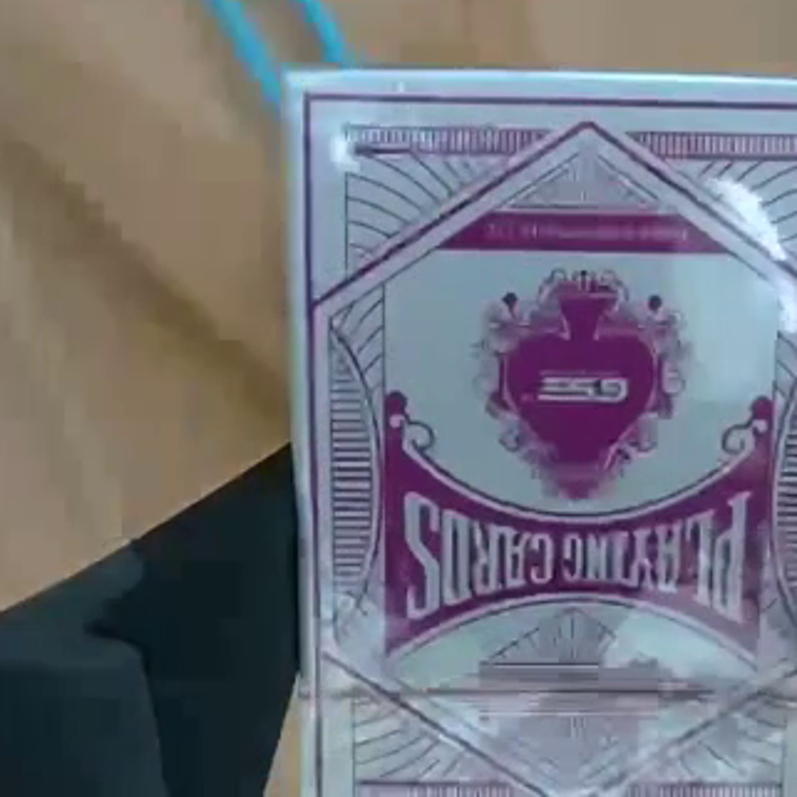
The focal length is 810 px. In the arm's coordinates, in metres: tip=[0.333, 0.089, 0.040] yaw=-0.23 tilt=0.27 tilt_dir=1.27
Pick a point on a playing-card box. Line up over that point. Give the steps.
Playing-card box: pixel (592, 376)
Spot straight below the gripper: (597, 489)
Gap right in the image: about -0.002 m
Gap up in the image: about 0.018 m
Image right, in the arm's axes = (cos(yaw), sin(yaw)) = (cos(-0.23), sin(-0.23)) = (0.974, -0.228)
Image up, in the arm's axes = (-sin(yaw), cos(yaw)) = (0.228, 0.974)
Move = gap right * image right + gap up * image up = -0.002 * (0.974, -0.228) + 0.018 * (0.228, 0.974) = (0.002, 0.018) m
Target = tip + move = (0.333, 0.089) + (0.002, 0.018) = (0.335, 0.107) m
Length of the move = sqrt(0.002^2 + 0.018^2) = 0.018 m
Lined up before moving (within 0.02 m)? 0.018 < 0.02, so yes
